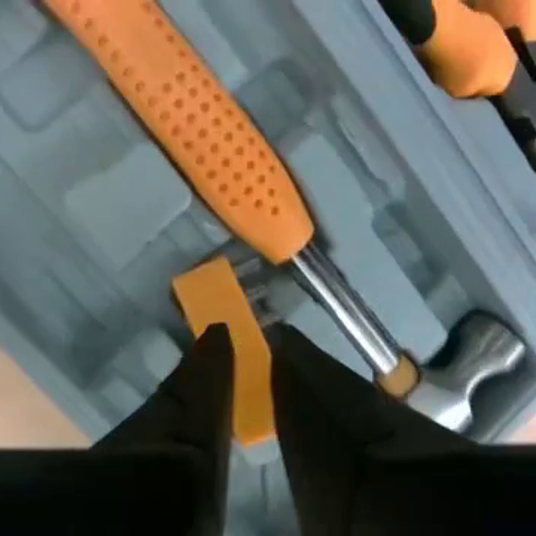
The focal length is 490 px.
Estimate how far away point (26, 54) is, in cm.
12.6
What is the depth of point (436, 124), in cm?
13.9
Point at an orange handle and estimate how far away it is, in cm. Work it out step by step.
Position in the image: (195, 119)
Endpoints: (157, 138), (221, 87)
Size in pixels = √((221 − 157)² + (138 − 87)²) = 82 px
True size ≈ 2.1 cm
Distance from the camera = focal length × true size / size in pixels = 490 × 2.1 / 82 = 12.5 cm
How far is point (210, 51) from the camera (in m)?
0.13
